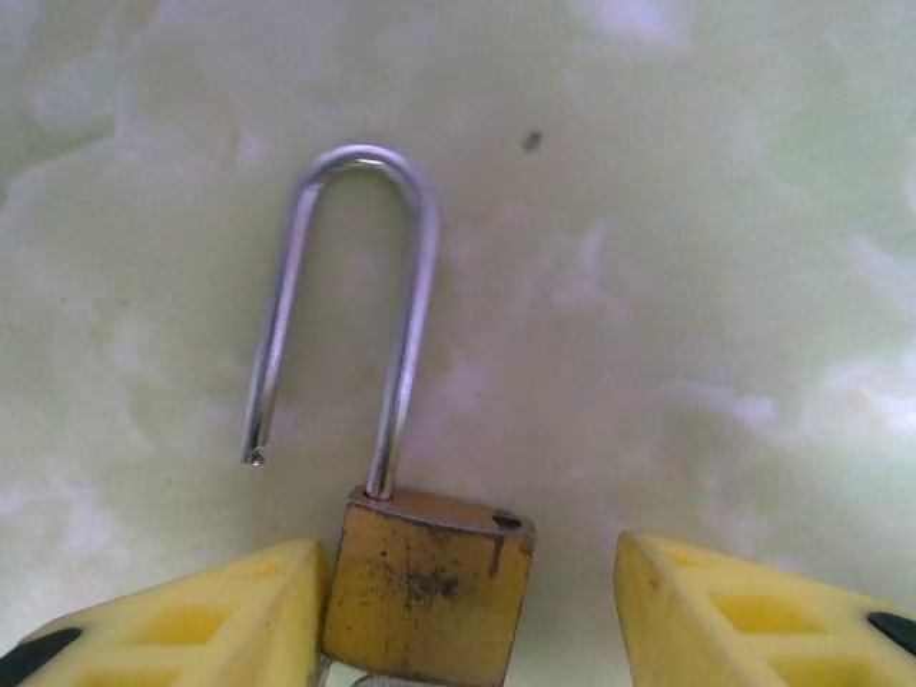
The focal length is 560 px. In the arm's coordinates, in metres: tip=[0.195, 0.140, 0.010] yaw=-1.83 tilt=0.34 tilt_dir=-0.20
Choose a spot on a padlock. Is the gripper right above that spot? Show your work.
Padlock: pixel (431, 576)
Going straight down, the gripper lands at: (472, 562)
Gap right in the image ≈ -0.006 m
Gap up in the image ≈ 0.003 m
Image right, in the arm's axes = (cos(yaw), sin(yaw)) = (cos(-1.83), sin(-1.83)) = (-0.256, -0.967)
Image up, in the arm's axes = (-sin(yaw), cos(yaw)) = (0.967, -0.256)
Move = gap right * image right + gap up * image up = -0.006 * (-0.256, -0.967) + 0.003 * (0.967, -0.256) = (0.004, 0.005) m
Goal = tip + move = (0.195, 0.140) + (0.004, 0.005) = (0.199, 0.145) m
Length of the move = sqrt(0.004^2 + 0.005^2) = 0.006 m
Lined up (within 0.02 m)? 0.006 < 0.02, so yes
